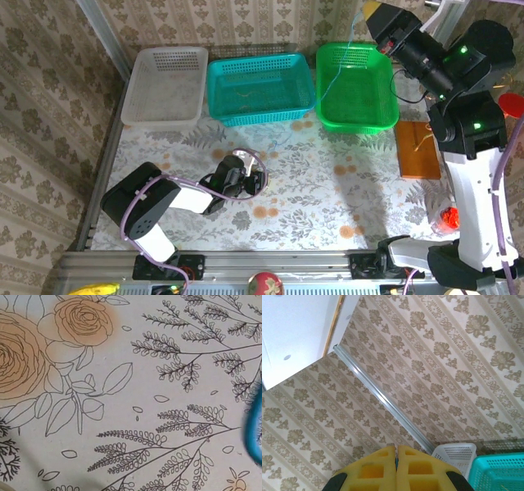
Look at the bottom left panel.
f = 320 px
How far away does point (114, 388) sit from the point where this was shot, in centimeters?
Estimated at 13.1 cm.
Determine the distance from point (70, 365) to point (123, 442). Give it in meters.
I get 0.037 m.
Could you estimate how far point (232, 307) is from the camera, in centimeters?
18.5 cm, roughly.
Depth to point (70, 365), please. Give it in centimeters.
12.7 cm or so.
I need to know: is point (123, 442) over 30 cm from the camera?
No.
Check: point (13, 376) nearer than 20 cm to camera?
Yes.
